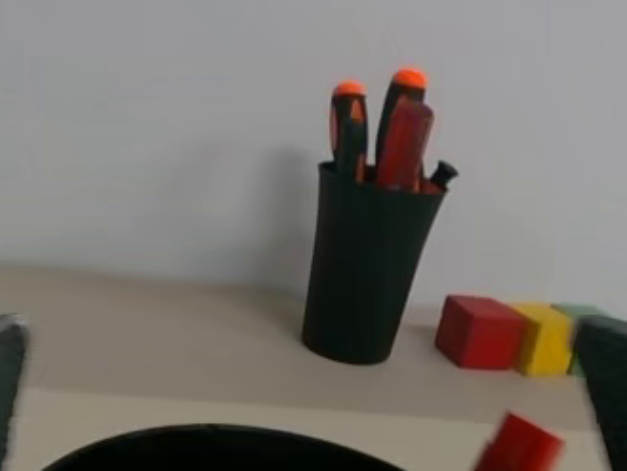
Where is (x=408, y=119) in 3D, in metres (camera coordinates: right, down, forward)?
(0.054, -0.068, 0.452)

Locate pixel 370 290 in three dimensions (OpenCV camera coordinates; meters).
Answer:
(0.035, 0.035, 0.478)

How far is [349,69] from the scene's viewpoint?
552 millimetres

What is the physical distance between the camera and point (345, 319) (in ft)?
1.585

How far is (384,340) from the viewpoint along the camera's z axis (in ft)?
1.642

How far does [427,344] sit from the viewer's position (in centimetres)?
55.9

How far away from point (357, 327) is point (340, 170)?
0.328ft

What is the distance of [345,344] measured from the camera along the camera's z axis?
49.0cm

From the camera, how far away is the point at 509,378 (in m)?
0.525

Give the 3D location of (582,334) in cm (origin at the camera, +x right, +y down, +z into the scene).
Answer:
(3.5, 1.3, 10.3)

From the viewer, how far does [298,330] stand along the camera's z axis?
0.532 metres

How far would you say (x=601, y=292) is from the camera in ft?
2.157

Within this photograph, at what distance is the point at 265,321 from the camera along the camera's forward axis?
534 mm
